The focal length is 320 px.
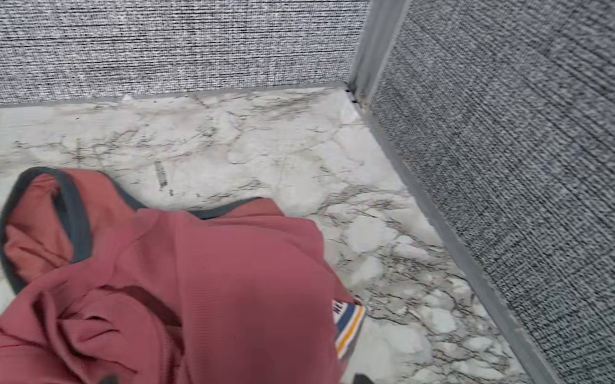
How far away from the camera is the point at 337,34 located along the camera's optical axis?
524 mm

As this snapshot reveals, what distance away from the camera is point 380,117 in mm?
573

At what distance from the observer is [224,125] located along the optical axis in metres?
0.423

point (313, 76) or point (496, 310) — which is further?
point (313, 76)

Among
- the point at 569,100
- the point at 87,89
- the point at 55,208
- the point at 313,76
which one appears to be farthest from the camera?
the point at 313,76

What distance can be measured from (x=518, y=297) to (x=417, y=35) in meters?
0.325

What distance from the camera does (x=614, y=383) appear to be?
0.321 metres

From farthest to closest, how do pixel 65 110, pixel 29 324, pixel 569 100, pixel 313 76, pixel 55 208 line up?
pixel 313 76, pixel 65 110, pixel 569 100, pixel 55 208, pixel 29 324

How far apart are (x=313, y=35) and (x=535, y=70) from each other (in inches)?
11.02

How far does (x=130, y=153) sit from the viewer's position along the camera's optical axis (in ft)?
1.163

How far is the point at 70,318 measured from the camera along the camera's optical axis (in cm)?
18.5

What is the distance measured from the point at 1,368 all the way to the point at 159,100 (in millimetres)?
356

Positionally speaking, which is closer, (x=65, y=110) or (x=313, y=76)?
(x=65, y=110)

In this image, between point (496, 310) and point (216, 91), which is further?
point (216, 91)

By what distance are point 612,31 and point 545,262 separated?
0.186m

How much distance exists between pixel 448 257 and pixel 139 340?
1.000ft

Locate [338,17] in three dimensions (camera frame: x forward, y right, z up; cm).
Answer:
(50.7, 3.9, 24.1)

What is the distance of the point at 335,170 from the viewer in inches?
16.17

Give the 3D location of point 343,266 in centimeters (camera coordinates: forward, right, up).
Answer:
(32.4, 3.2, -6.9)

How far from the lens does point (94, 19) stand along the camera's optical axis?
14.89 inches

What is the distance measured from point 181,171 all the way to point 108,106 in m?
0.161

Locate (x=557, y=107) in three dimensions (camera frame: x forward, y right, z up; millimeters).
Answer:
(342, 213, 68)

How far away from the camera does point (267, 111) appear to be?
0.458 metres
